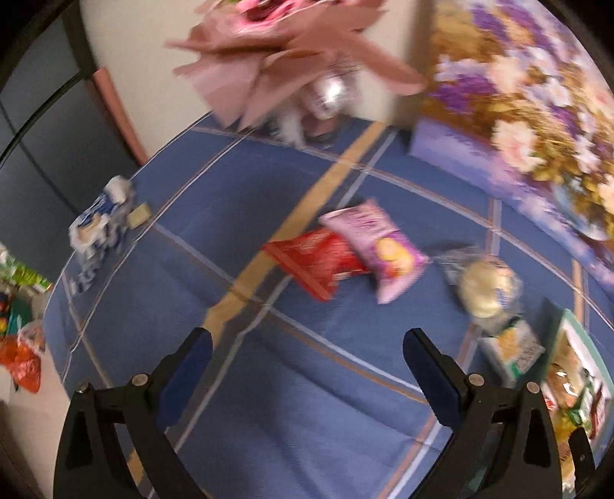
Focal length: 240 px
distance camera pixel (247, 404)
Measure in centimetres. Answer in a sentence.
Relative to the camera, pixel (247, 404) sits at a depth of 17.7 cm.
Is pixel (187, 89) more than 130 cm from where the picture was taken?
no
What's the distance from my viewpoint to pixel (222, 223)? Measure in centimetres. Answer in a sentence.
From the lens, pixel (222, 223) is about 28.0 cm away.
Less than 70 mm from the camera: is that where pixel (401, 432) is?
no
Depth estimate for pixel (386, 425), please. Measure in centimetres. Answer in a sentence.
Pixel (386, 425) has a depth from the camera of 15.7 cm.
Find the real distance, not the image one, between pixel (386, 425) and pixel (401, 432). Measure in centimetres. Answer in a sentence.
The distance separating pixel (386, 425) and pixel (401, 432) is roughly 1.7 cm.
